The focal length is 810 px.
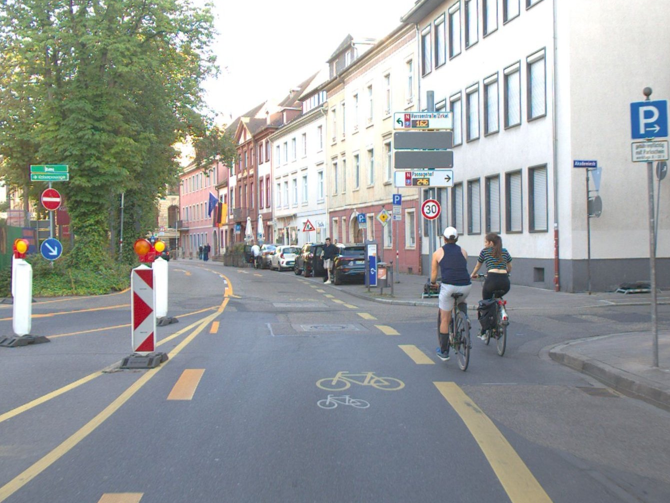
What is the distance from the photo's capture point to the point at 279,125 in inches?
2719

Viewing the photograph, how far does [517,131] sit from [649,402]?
19858 millimetres

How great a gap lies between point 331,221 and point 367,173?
9341 mm

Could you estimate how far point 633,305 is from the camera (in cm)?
2001

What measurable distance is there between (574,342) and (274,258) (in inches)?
1482

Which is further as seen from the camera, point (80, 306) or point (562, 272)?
point (562, 272)

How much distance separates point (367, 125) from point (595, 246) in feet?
77.4

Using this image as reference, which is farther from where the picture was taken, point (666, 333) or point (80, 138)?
point (80, 138)

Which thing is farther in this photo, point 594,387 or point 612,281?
point 612,281

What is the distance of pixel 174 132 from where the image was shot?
37154 mm

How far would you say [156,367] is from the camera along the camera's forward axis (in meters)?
10.2

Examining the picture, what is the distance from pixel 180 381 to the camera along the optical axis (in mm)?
9396

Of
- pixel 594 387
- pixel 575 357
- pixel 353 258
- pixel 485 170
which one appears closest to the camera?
pixel 594 387

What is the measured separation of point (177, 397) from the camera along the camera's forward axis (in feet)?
27.3

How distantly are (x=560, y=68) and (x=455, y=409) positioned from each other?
18751mm

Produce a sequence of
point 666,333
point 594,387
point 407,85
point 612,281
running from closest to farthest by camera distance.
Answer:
1. point 594,387
2. point 666,333
3. point 612,281
4. point 407,85

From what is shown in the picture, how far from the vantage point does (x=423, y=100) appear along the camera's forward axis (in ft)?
121

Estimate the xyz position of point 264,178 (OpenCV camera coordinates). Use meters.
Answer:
(-6.32, -6.21, 72.49)

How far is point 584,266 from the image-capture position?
23648 millimetres

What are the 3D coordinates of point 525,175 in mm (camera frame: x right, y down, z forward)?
(6335, -2416, 26706)

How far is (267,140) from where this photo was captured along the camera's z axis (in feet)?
233

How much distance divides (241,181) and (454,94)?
1933 inches

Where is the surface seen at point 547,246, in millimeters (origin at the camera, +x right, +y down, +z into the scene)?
(6688, -149, 25187)
